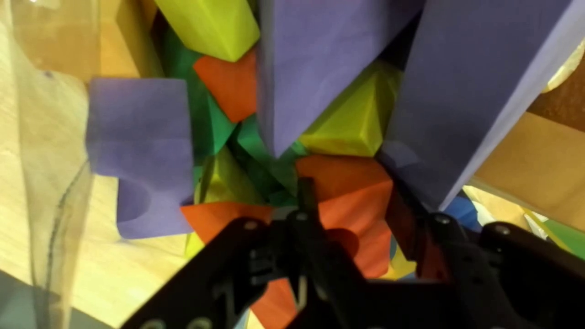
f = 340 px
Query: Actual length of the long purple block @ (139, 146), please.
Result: Roughly 70 mm at its longest.
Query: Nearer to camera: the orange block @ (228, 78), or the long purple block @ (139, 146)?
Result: The long purple block.
